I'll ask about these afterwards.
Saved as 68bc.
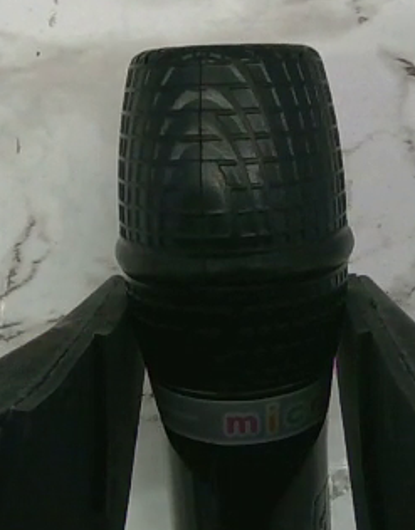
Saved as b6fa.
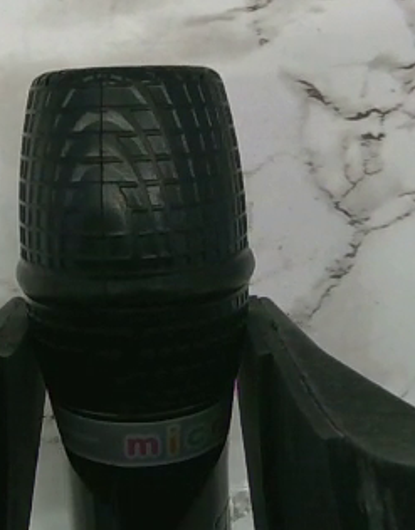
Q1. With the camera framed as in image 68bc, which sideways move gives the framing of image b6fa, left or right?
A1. right

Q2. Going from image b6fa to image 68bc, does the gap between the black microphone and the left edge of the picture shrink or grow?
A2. grow

